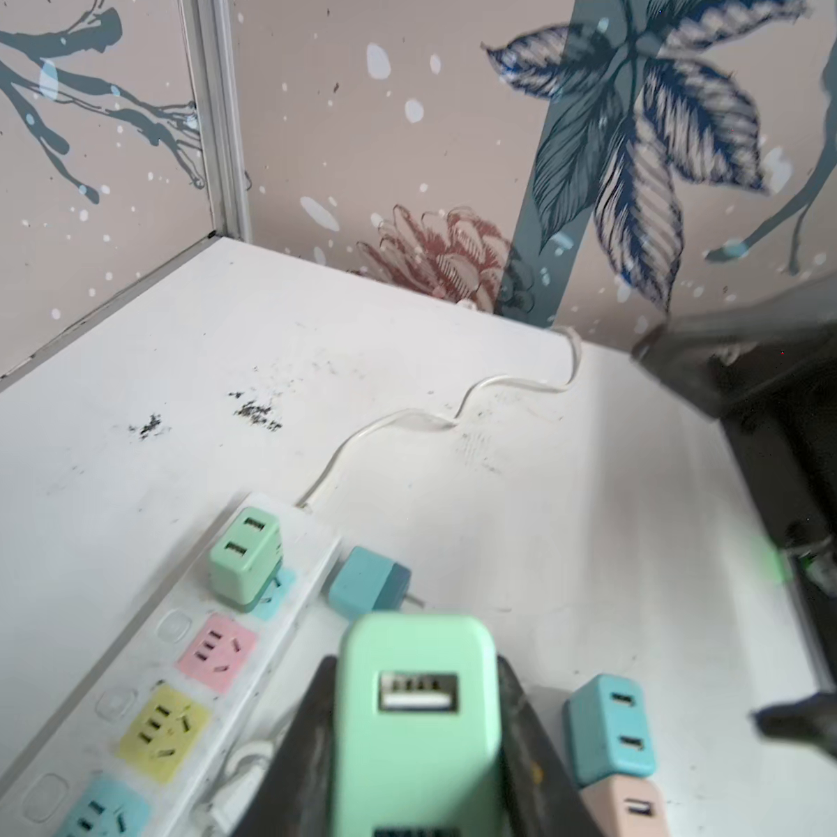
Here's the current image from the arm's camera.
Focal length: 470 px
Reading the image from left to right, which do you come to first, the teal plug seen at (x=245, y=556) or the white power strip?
The white power strip.
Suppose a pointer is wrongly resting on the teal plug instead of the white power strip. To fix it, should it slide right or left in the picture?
Left.
